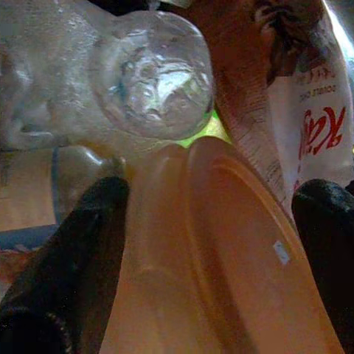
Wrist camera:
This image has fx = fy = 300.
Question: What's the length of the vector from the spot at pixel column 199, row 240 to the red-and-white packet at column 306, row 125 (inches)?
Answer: 8.1 inches.

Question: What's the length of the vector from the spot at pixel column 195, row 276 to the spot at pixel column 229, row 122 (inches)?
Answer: 6.9 inches.

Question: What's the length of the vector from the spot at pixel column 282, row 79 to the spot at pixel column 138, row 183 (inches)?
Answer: 6.2 inches.

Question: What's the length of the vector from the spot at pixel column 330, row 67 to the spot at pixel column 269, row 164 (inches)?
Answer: 4.0 inches.

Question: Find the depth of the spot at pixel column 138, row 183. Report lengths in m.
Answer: 0.095 metres.

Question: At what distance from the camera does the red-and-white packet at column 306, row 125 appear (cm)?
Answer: 24.9 centimetres.

